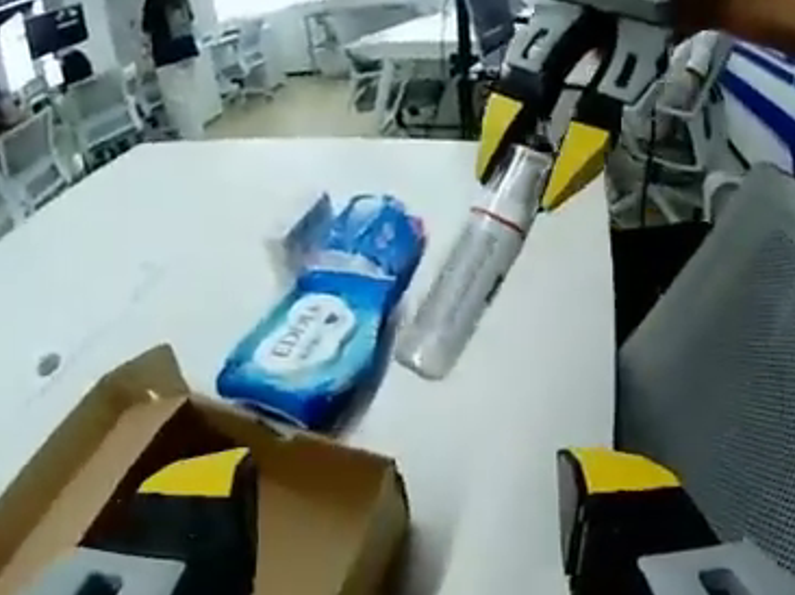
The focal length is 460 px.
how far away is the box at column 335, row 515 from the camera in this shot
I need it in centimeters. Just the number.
28.2
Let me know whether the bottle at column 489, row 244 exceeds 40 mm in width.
No
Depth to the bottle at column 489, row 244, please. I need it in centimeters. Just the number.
20.3
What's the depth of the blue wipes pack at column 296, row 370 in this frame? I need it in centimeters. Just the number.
35.8
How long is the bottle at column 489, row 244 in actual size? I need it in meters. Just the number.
0.119
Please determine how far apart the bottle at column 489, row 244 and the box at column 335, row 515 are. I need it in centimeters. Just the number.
22.3
